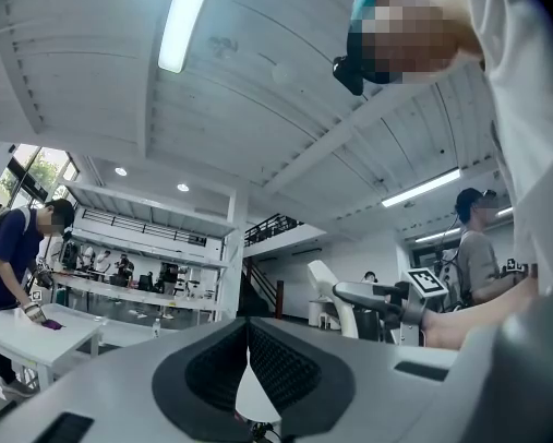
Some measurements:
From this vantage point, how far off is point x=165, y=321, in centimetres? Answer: I'd say 278.3 centimetres.
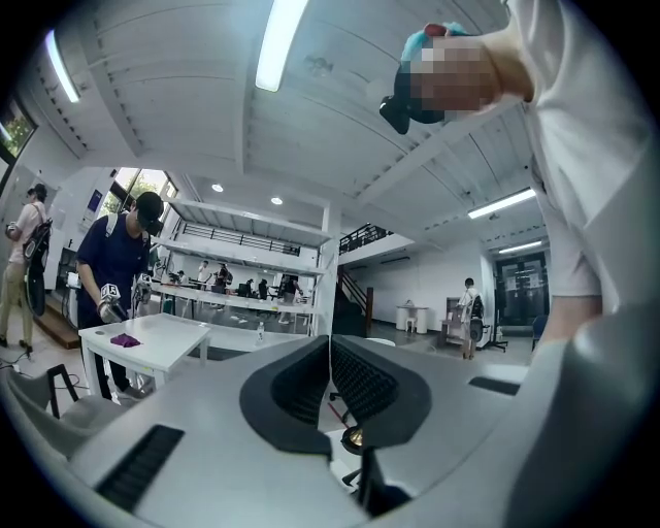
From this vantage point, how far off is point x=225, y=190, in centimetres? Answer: I'd say 553.9 centimetres.
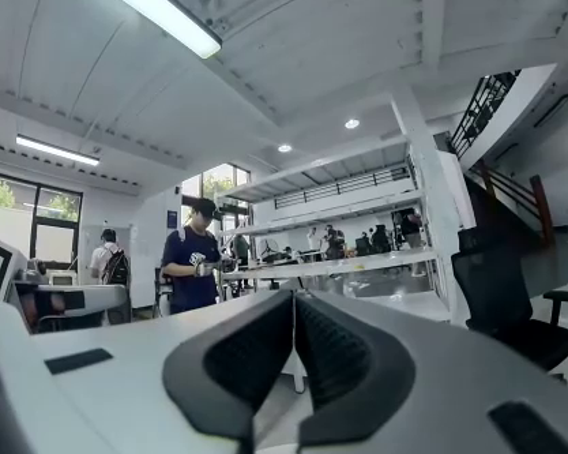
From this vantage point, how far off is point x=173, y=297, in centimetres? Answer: I'd say 158.6 centimetres.
